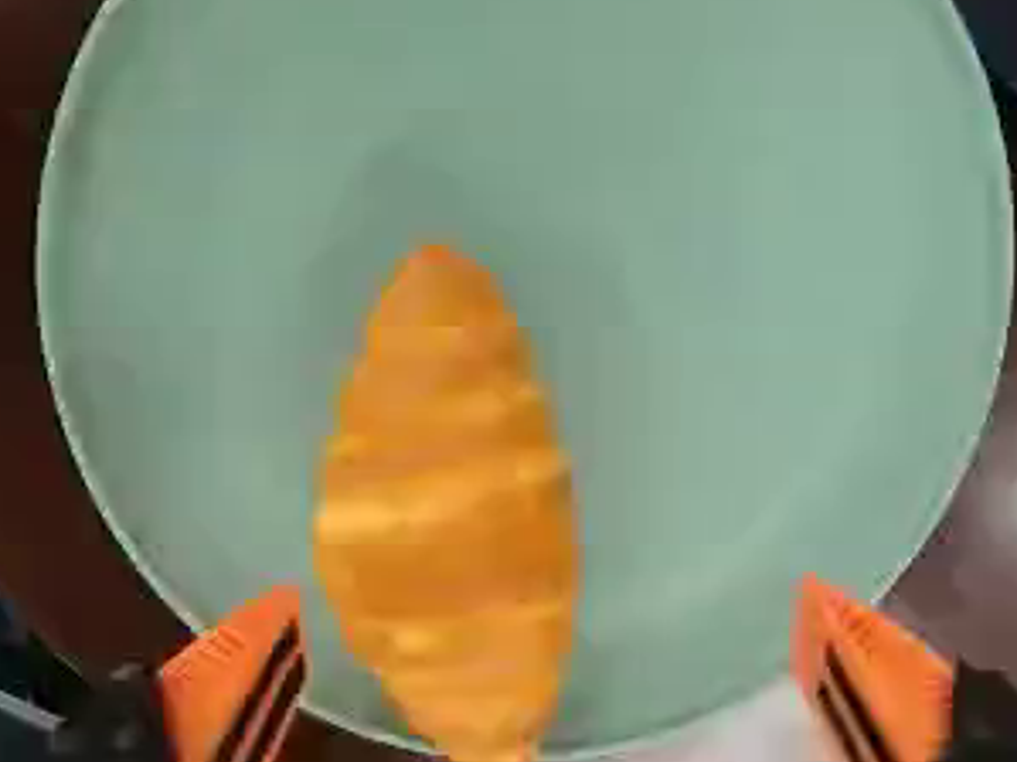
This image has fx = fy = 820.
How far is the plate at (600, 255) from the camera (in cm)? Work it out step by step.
Physical size: about 25.4 cm
Opposite edges: (43, 224), (1007, 278)
Size in pixels = sqrt((1007 - 43)^2 + (278 - 224)^2) = 966 px
Distance = focal length * physical size / size in pixels = 820 * 25.4 / 966 = 21.6 cm
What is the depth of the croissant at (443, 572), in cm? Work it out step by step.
Physical size: about 13.2 cm
Opposite edges: (443, 246), (443, 756)
Size in pixels = 756 - 246 = 510 px
Distance = focal length * physical size / size in pixels = 820 * 13.2 / 510 = 21.2 cm
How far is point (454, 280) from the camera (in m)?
0.201
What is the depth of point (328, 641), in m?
0.234
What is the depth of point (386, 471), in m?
0.196
